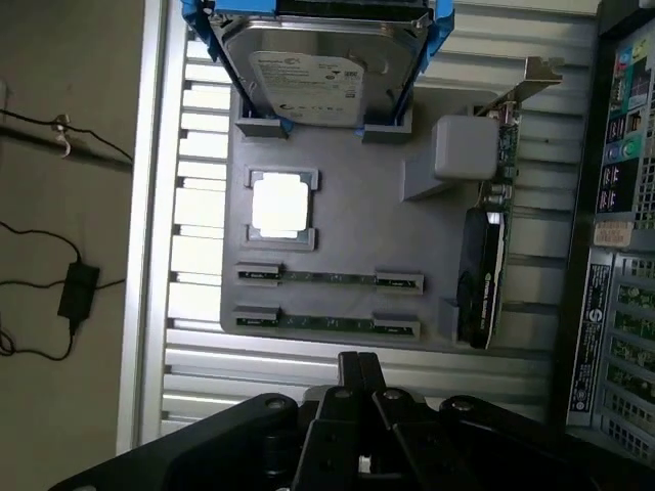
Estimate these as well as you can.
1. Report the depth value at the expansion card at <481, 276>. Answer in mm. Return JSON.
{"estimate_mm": 256}
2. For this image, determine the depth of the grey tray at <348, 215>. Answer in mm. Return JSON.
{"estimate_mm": 324}
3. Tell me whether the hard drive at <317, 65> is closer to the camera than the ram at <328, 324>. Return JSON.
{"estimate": true}
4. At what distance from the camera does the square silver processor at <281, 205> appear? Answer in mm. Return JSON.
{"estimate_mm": 312}
